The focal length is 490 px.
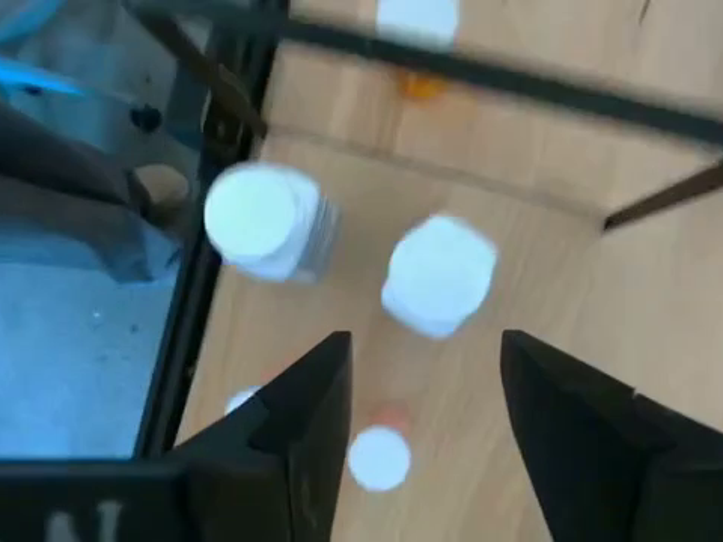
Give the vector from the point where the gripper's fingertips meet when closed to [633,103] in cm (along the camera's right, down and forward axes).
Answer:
(6.1, -6.5, 2.4)

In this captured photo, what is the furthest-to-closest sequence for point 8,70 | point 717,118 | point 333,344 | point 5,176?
point 8,70 > point 5,176 > point 717,118 > point 333,344

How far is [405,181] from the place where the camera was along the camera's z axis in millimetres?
277

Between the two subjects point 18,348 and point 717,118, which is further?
point 18,348

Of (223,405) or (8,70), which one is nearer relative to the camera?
(223,405)

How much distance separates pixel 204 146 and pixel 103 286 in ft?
3.489

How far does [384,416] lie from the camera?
27.0 cm

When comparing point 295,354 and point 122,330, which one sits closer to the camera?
point 295,354

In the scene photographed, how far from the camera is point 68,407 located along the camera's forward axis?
1.218 meters

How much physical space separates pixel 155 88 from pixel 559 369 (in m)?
1.348

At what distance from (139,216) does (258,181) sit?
966 millimetres

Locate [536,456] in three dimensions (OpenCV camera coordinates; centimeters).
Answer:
(3.1, 3.3, 8.5)

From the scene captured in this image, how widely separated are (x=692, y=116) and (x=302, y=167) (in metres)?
0.200

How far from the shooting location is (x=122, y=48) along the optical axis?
1.238 meters

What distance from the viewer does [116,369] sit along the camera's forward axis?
1205 mm

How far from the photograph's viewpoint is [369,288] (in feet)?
0.907

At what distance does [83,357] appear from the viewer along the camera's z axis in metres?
1.219

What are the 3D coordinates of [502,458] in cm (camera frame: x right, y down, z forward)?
(7.6, 10.1, 26.1)

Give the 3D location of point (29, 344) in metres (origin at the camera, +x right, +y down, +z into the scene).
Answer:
(-0.823, 0.181, 1.243)

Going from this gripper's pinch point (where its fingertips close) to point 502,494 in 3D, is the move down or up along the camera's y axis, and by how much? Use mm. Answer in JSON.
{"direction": "down", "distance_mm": 102}

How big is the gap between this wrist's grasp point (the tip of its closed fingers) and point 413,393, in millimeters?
169

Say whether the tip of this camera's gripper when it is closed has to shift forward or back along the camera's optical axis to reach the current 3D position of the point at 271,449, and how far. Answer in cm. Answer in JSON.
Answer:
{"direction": "back", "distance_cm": 4.9}

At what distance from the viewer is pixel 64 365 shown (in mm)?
1226

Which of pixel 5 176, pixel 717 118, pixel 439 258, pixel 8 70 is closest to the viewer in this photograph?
pixel 717 118

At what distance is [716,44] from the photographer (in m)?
0.298

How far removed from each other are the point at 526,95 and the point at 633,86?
0.221 metres

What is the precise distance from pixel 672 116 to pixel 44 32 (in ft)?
5.064
